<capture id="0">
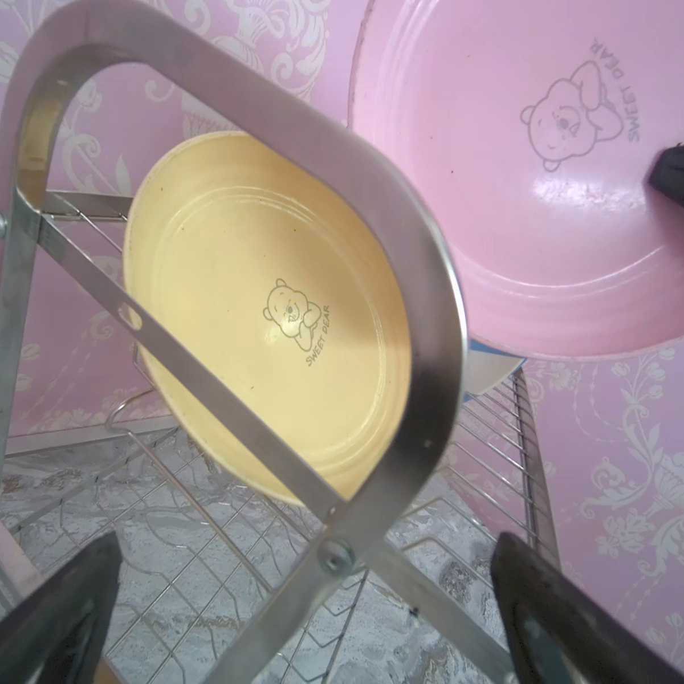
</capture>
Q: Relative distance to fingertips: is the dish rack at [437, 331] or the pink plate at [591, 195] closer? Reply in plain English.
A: Closer one's the dish rack.
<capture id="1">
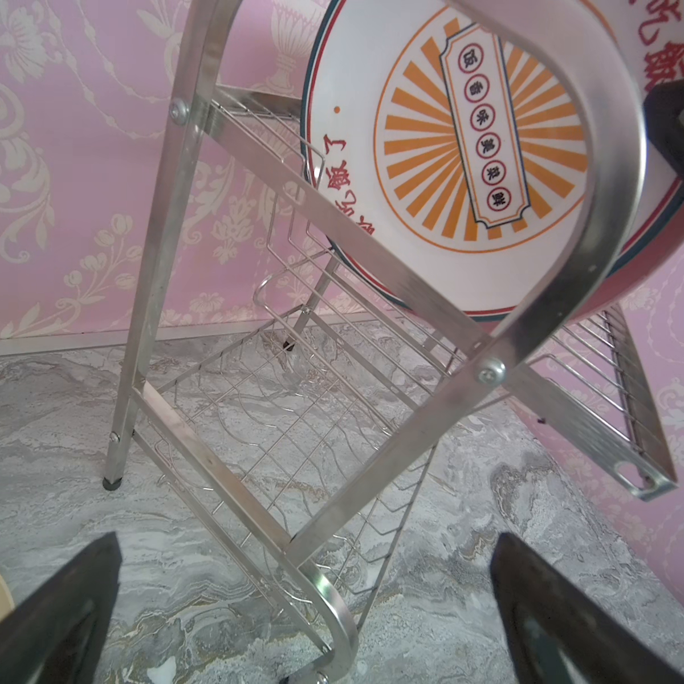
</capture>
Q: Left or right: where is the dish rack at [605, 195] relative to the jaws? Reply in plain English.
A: I'm going with right.
